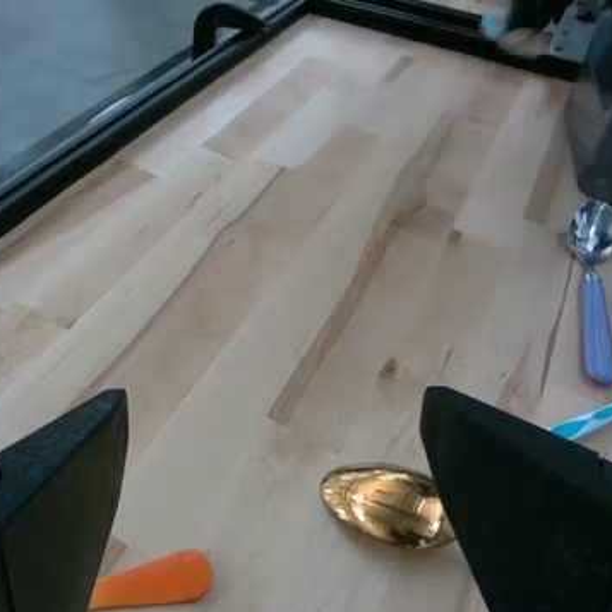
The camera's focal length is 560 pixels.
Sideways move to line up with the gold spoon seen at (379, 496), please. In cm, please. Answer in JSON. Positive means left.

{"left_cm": -6.5}

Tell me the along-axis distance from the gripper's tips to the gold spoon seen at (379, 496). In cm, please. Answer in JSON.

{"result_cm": 12.9}

